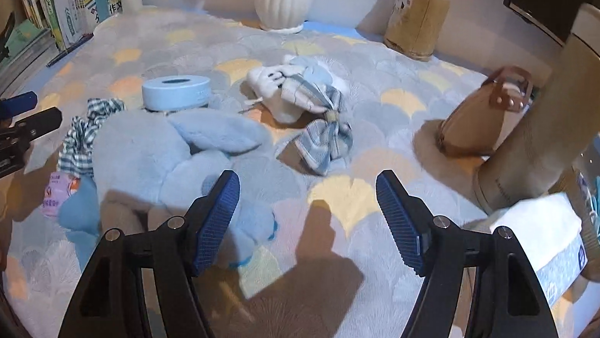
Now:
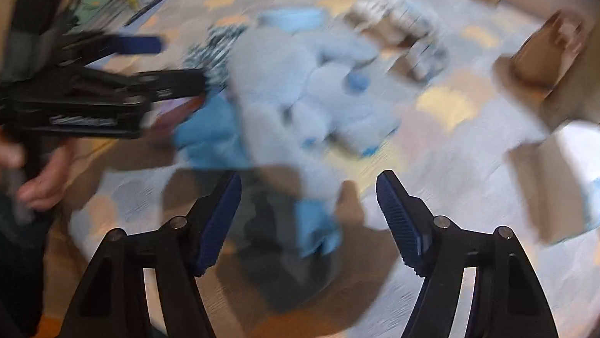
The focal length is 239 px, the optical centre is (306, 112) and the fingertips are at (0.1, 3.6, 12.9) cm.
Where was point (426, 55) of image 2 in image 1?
[325, 137]
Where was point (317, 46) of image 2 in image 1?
[187, 134]
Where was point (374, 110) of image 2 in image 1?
[249, 212]
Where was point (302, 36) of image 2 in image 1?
[174, 119]
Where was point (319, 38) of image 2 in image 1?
[194, 121]
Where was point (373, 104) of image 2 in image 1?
[247, 205]
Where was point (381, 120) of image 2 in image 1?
[257, 224]
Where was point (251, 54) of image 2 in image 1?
[107, 148]
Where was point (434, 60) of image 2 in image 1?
[337, 141]
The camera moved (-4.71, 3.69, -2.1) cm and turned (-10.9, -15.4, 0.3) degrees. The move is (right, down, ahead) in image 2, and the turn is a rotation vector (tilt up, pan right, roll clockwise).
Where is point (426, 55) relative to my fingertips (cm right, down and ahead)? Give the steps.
Same point in image 1: (325, 137)
Lens distortion: too large to triangulate
Estimated depth ≈ 18.4 cm
Right of the camera ≈ 10.5 cm
Down from the camera ≈ -4.9 cm
From the fingertips = (right, down, depth) - fingertips = (10.5, -4.9, 18.4) - (0.1, 3.6, 12.9) = (10.4, -8.5, 5.5) cm
If I closed now, would that point be between the fingertips? no
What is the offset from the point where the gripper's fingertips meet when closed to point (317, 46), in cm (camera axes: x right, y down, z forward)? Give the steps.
Same point in image 1: (187, 134)
Lens distortion: too large to triangulate
Estimated depth ≈ 18.0 cm
Right of the camera = (x - centre x) * depth / focal length = (317 - 306) * 18.0 / 239 = 0.8 cm
Down from the camera = (y - centre y) * depth / focal length = (46 - 112) * 18.0 / 239 = -5.0 cm
From the fingertips = (right, down, depth) - fingertips = (0.8, -5.0, 18.0) - (0.1, 3.6, 12.9) = (0.7, -8.6, 5.1) cm
If I closed now, would that point be between the fingertips? no
